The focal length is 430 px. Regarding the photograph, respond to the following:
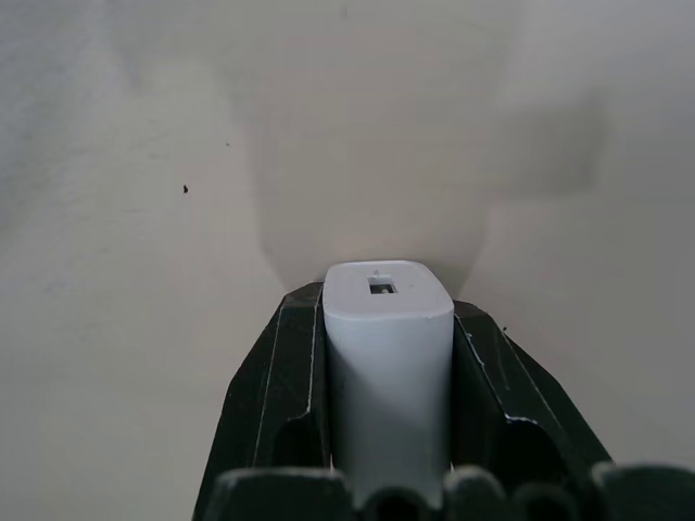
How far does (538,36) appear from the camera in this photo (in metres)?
0.088

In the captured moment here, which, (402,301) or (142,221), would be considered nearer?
(402,301)

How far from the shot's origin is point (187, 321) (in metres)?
0.108

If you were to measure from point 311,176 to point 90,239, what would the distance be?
0.055 m

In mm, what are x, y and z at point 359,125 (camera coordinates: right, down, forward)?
(4, -29, 93)

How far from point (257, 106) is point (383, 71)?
28mm

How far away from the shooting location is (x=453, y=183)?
0.322 feet

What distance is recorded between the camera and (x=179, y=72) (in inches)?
3.53

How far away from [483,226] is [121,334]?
0.094m

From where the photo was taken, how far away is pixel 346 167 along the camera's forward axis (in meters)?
0.096

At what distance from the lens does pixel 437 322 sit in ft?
0.233

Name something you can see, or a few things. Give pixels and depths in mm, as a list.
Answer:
- white charger [388,358]: 70 mm

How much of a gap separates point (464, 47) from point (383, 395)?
0.232ft

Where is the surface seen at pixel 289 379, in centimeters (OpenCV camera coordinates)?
(-0.8, 1.8, 6.3)

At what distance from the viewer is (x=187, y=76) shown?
0.295 feet

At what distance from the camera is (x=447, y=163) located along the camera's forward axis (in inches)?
3.80

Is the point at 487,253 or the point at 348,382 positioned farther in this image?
the point at 487,253

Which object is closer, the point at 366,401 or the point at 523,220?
the point at 366,401
